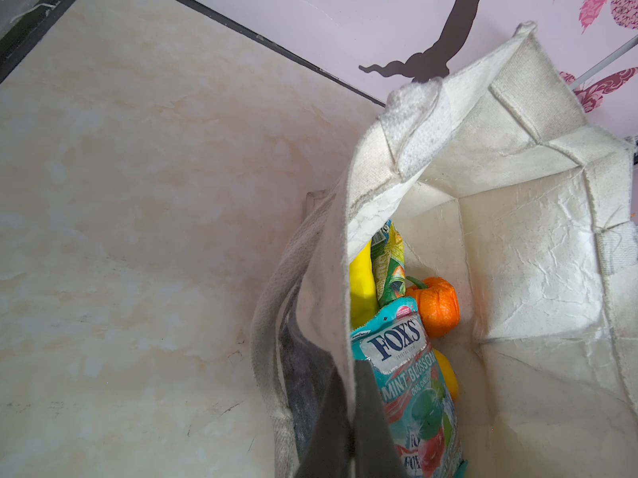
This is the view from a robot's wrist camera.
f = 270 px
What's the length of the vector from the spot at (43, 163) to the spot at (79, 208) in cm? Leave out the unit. 5.6
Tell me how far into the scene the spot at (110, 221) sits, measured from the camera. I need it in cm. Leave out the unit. 30.7
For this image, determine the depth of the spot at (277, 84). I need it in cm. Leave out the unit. 46.0
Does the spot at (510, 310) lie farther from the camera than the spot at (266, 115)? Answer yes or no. No
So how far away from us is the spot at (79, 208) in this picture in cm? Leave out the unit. 30.1
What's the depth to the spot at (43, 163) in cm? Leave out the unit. 30.3
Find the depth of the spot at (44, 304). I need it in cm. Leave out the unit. 26.8
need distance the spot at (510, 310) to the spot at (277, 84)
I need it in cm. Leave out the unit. 46.5
